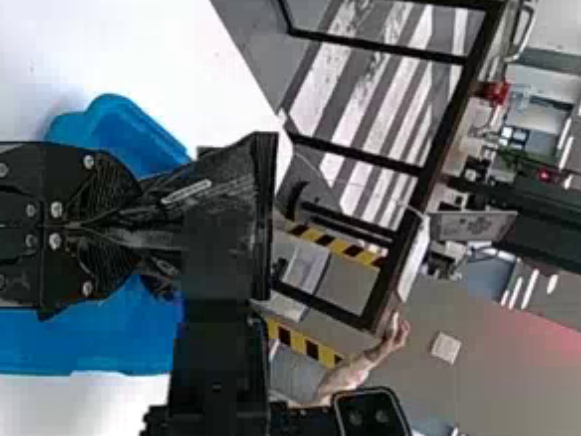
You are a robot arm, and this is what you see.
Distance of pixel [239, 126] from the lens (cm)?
It's roughly 64 centimeters from the lens.
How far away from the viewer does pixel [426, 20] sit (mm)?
Estimated at 4327 millimeters.
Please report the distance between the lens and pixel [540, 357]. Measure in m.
2.18 meters or so.
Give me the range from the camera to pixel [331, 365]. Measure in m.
It's 2.54 meters away.
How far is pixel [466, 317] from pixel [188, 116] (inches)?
Close to 88 inches.
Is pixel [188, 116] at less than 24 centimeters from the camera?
No.
